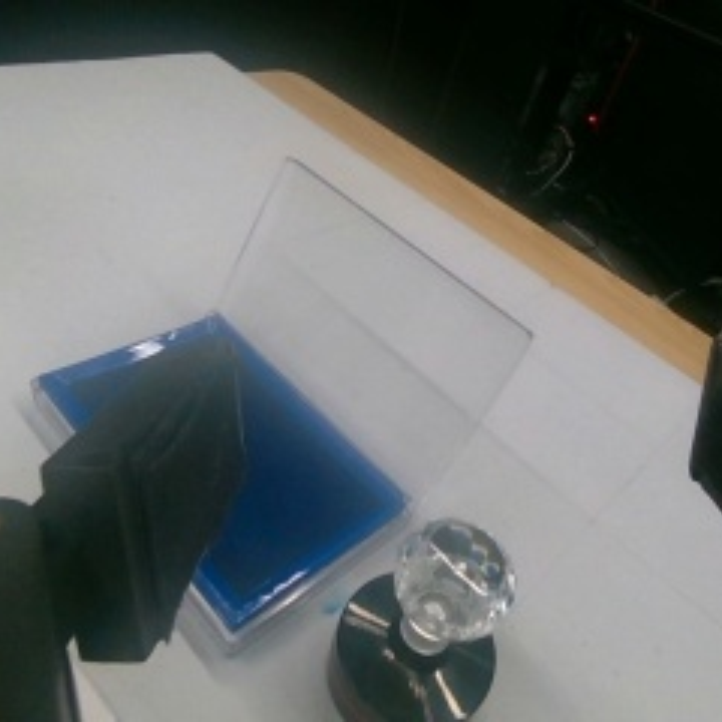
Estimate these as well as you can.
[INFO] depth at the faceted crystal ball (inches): 7
